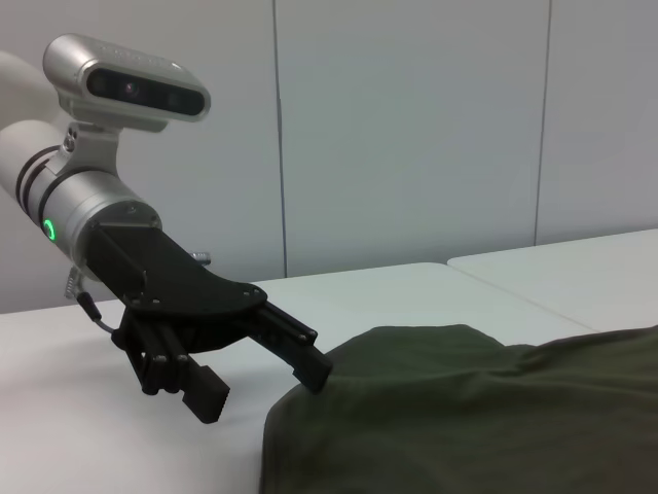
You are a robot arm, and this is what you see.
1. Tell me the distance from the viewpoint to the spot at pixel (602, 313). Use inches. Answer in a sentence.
Along the camera's viewing axis, the spot at pixel (602, 313) is 26.3 inches out.
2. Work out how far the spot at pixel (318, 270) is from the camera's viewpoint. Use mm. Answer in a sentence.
The distance between the lens and the spot at pixel (318, 270) is 883 millimeters.
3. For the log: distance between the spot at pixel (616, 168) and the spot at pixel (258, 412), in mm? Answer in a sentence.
In the real scene, the spot at pixel (616, 168) and the spot at pixel (258, 412) are separated by 772 millimeters, point to point.
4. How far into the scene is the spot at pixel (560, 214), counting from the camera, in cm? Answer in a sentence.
The z-distance from the camera to the spot at pixel (560, 214) is 99.4 centimeters.
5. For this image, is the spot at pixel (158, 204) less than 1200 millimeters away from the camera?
Yes
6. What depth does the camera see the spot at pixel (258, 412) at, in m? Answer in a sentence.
The spot at pixel (258, 412) appears at a camera distance of 0.478 meters.
